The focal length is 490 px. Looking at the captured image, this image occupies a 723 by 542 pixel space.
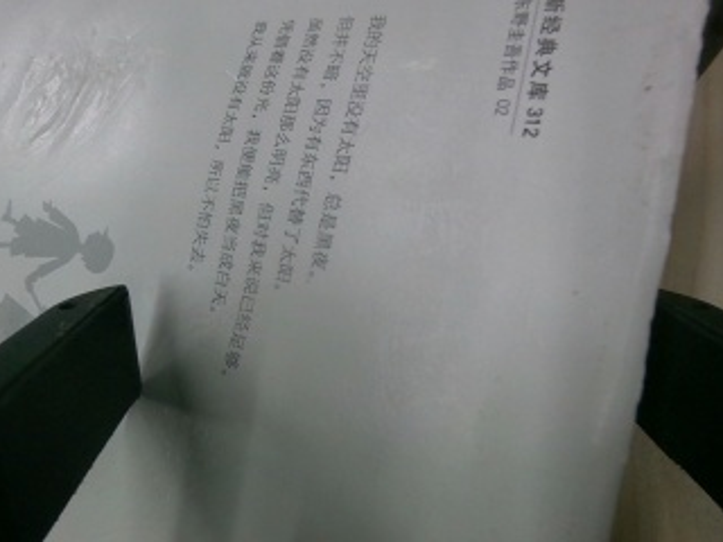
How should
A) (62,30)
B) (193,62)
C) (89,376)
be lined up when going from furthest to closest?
(62,30) > (193,62) > (89,376)

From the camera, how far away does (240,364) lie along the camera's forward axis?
83 millimetres

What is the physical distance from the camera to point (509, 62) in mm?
91

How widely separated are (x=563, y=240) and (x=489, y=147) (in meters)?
0.02

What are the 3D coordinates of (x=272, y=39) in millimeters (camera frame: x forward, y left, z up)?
(96, 18, 46)

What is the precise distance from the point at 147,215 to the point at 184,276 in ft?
0.06

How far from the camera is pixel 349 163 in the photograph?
88 mm

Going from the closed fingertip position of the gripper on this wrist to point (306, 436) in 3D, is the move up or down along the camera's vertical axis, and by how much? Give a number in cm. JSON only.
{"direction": "down", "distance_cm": 2.2}

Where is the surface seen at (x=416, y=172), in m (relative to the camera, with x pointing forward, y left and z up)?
(0.090, -0.010, 0.018)

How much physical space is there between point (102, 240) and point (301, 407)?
0.178ft

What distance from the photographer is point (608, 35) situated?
0.267 ft

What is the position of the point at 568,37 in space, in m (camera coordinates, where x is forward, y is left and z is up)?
(0.089, -0.036, 0.041)

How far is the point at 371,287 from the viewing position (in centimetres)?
8.7

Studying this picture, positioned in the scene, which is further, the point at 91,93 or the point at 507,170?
the point at 91,93

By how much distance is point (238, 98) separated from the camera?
0.311 ft

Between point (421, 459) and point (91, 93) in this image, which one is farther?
point (91, 93)

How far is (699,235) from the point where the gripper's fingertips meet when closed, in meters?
0.08

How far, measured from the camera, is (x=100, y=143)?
0.10 meters

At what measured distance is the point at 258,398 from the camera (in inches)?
3.57

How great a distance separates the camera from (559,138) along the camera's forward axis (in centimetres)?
8.4

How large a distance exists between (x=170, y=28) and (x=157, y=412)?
0.08m

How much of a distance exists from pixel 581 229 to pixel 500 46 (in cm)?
3.8

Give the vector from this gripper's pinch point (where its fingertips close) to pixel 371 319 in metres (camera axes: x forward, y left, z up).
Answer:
(-0.027, 0.000, -0.001)

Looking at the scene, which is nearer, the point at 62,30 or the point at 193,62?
the point at 193,62

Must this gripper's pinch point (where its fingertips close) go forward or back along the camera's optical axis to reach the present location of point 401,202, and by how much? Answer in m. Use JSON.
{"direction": "back", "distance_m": 0.024}

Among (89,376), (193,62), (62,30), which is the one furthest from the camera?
(62,30)

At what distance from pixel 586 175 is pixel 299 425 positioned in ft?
0.21
